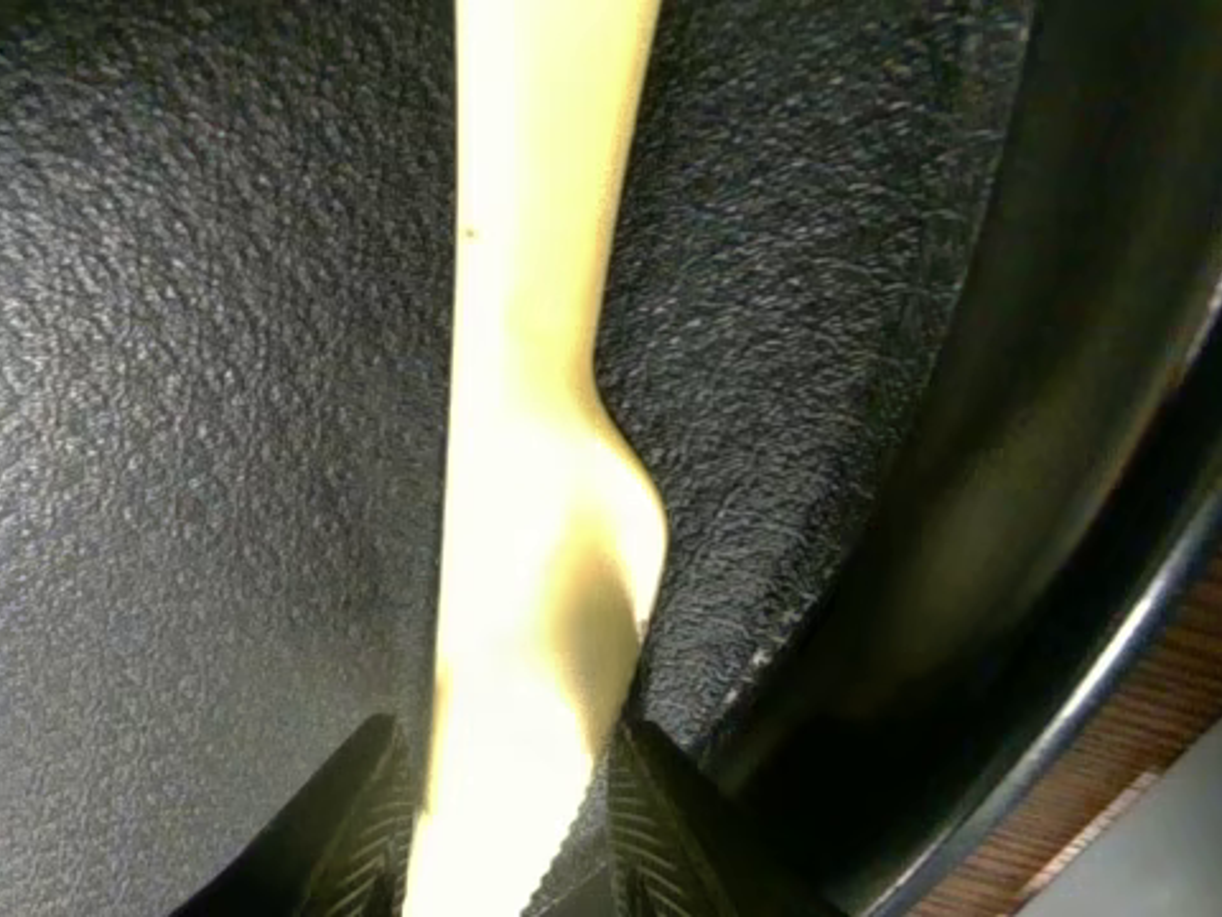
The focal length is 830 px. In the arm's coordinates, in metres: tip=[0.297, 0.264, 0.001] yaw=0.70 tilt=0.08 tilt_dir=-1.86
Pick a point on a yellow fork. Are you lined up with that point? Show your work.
Yellow fork: pixel (528, 383)
Going straight down, the gripper lands at: (505, 759)
Offset right in the picture: about 0.002 m
Offset up in the picture: about 0.046 m
Picture right, in the arm's axes = (cos(yaw), sin(yaw)) = (cos(0.70), sin(0.70)) = (0.765, 0.644)
Picture up, in the arm's axes = (-sin(yaw), cos(yaw)) = (-0.644, 0.765)
Move = offset right * picture right + offset up * picture up = 0.002 * (0.765, 0.644) + 0.046 * (-0.644, 0.765) = (-0.028, 0.036) m
Goal = tip + move = (0.297, 0.264) + (-0.028, 0.036) = (0.269, 0.300) m
Length of the move = sqrt((-0.028)^2 + 0.036^2) = 0.046 m
Lined up (within 0.02 m)? 0.046 >= 0.02, so no
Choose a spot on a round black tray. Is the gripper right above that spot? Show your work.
Round black tray: pixel (82, 383)
Going straight down, the gripper lands at: (505, 759)
Offset right in the picture: about -0.044 m
Offset up in the picture: about 0.042 m
Picture right, in the arm's axes = (cos(yaw), sin(yaw)) = (cos(0.70), sin(0.70)) = (0.765, 0.644)
Picture up, in the arm's axes = (-sin(yaw), cos(yaw)) = (-0.644, 0.765)
Move = offset right * picture right + offset up * picture up = -0.044 * (0.765, 0.644) + 0.042 * (-0.644, 0.765) = (-0.061, 0.004) m
Goal = tip + move = (0.297, 0.264) + (-0.061, 0.004) = (0.236, 0.268) m
Length of the move = sqrt((-0.061)^2 + 0.004^2) = 0.061 m
Lined up (within 0.02 m)? 0.061 >= 0.02, so no
